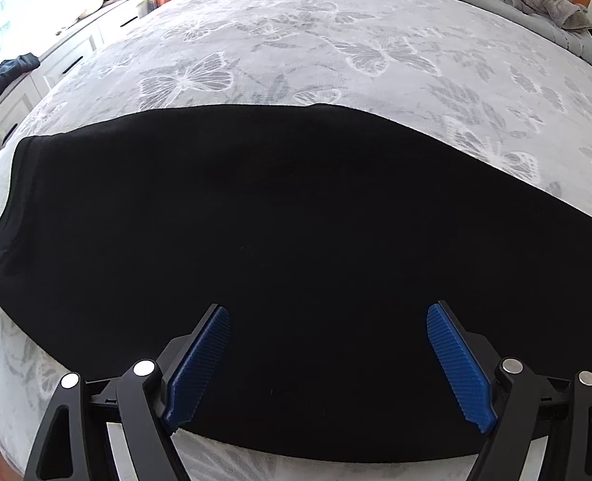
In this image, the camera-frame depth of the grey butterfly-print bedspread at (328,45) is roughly 0.328 m.
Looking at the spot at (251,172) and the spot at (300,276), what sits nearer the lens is the spot at (300,276).
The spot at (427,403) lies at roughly 0.127 m from the camera.
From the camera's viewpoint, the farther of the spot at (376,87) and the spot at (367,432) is the spot at (376,87).
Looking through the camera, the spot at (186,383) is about 0.075 m away.
